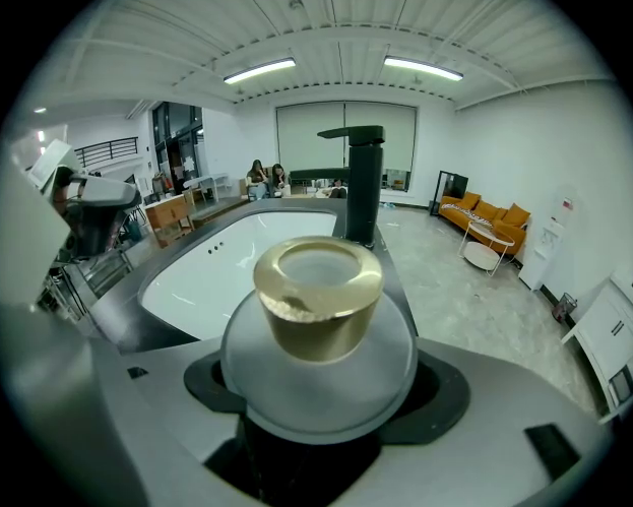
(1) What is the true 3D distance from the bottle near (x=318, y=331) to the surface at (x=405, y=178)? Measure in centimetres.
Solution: Around 461.9 cm, point to point.
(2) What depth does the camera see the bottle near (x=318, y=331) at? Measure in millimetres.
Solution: Around 57 mm.
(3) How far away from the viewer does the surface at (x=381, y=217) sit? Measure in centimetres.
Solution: The camera is 296.3 cm from the surface at (x=381, y=217).
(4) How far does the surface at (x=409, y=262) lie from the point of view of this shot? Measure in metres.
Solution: Close to 1.615 m.
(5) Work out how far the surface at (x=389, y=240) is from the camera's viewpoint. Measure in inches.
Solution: The camera is 83.3 in from the surface at (x=389, y=240).
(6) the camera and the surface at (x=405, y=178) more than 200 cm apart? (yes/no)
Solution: yes
